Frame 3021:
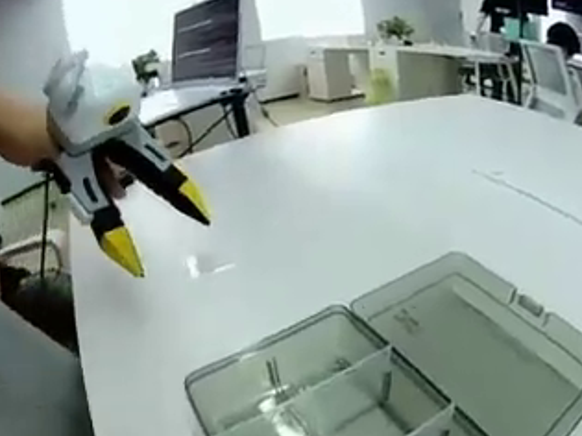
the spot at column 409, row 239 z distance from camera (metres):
0.404
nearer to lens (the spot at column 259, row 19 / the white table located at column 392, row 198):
white table located at column 392, row 198
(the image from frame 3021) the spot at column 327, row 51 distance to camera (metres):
4.431
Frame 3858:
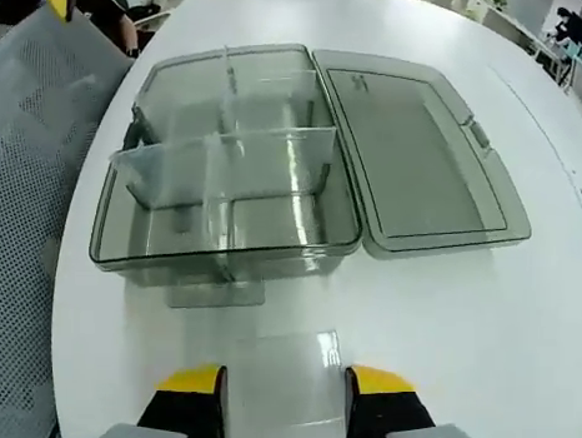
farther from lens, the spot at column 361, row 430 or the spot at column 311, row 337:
spot at column 311, row 337
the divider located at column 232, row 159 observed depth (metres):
0.124
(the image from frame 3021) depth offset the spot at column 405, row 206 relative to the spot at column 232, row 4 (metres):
-0.335
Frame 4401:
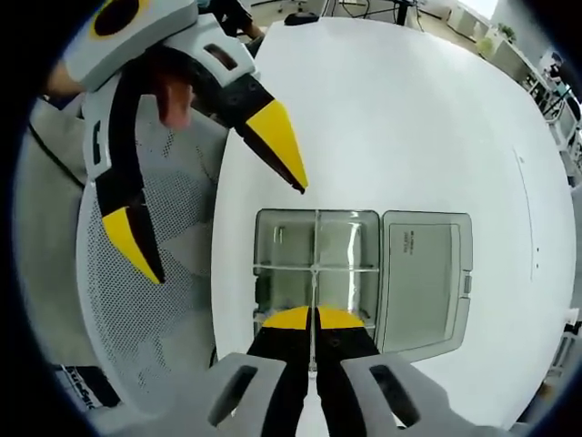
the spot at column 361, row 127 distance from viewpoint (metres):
0.234
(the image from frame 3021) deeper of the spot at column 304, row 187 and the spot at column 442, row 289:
spot at column 304, row 187
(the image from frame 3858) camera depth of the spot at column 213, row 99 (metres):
0.200
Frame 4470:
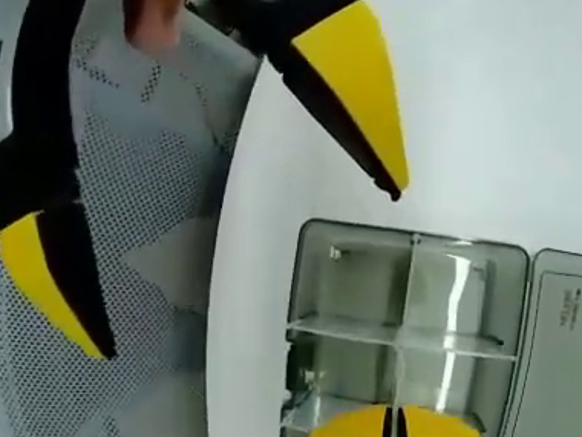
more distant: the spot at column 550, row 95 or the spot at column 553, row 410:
spot at column 550, row 95
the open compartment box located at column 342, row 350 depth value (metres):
0.186
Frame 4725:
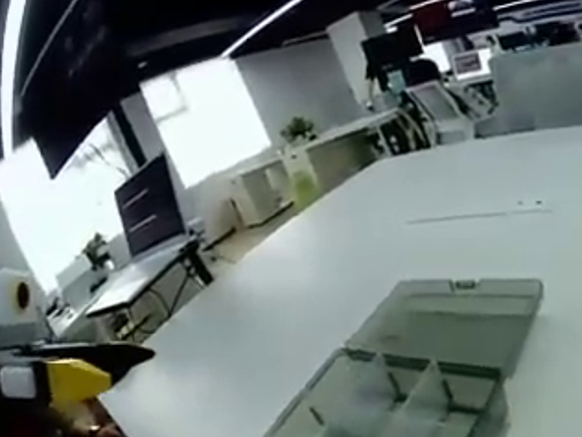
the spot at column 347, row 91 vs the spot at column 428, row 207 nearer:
spot at column 428, row 207
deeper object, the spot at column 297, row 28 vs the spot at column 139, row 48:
spot at column 297, row 28
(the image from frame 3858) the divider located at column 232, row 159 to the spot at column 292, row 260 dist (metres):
0.059
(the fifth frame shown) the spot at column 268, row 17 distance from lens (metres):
4.873
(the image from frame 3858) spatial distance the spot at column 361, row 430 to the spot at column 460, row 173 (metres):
0.169
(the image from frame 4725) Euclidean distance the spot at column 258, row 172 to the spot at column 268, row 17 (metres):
2.178
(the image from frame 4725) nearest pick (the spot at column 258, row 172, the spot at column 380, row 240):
spot at column 380, row 240
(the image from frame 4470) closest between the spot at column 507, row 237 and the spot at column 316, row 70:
spot at column 316, row 70
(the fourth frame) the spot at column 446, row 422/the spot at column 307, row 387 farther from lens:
spot at column 307, row 387
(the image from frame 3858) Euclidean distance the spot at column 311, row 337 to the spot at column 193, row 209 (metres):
0.100
